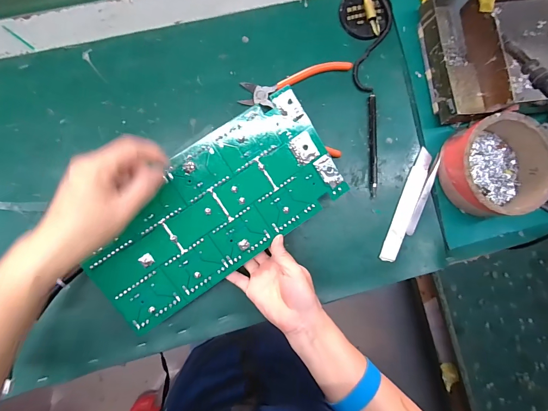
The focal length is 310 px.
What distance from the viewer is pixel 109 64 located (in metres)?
0.388

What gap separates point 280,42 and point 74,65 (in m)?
0.262

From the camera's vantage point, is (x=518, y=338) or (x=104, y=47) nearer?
(x=104, y=47)

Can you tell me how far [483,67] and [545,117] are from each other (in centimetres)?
13.7

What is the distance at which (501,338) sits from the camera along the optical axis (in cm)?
99.3

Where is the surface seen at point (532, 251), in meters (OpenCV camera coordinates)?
(0.867, 0.156, 1.034)

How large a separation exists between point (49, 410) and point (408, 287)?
1.292 m

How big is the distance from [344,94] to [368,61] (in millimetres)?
55

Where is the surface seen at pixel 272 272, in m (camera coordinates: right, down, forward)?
(-0.002, 0.077, 0.357)

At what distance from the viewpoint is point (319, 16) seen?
412 mm

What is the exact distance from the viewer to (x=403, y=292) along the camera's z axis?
110.4cm

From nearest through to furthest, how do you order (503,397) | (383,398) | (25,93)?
(383,398) → (25,93) → (503,397)

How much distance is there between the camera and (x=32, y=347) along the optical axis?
14.51 inches

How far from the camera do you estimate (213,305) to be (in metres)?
0.397

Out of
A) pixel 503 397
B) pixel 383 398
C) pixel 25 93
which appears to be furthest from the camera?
pixel 503 397

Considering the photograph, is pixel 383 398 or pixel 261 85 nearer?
pixel 383 398

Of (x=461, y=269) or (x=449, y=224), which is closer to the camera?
(x=449, y=224)

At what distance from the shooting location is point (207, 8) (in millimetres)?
400

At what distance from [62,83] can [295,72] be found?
11.51 inches

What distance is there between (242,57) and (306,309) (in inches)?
12.67

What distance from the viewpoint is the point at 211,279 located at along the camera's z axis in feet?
1.133

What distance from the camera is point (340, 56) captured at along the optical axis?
0.414 meters

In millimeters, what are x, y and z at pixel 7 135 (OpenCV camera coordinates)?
(-320, -85, 371)
